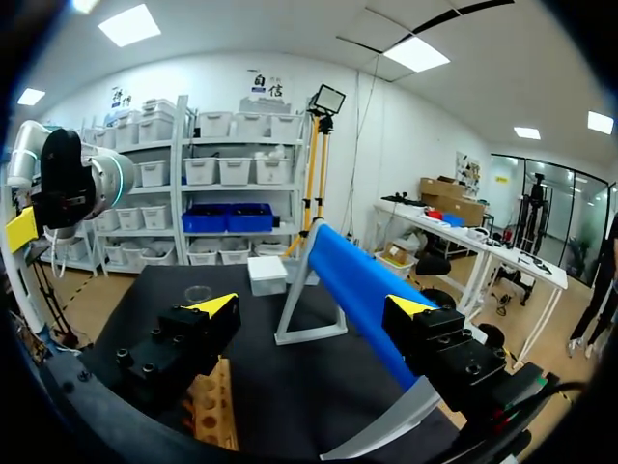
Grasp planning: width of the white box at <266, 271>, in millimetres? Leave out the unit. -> 100
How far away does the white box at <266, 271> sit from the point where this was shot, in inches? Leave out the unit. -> 22.4
